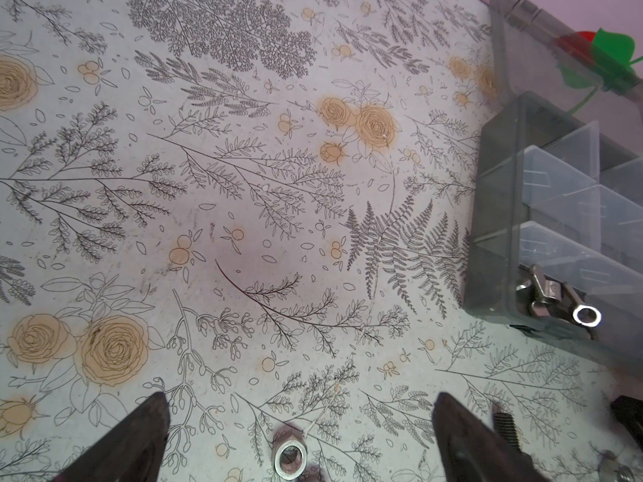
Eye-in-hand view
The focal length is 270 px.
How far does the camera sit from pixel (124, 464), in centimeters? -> Its depth is about 6.6 cm.
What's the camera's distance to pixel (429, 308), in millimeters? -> 239 mm from the camera.
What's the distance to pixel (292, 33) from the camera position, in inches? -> About 10.2 in from the camera.
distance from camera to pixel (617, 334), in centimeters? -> It's about 30.1 cm away.
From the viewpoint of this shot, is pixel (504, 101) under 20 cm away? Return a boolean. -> false
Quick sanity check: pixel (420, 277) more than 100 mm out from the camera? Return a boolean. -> true
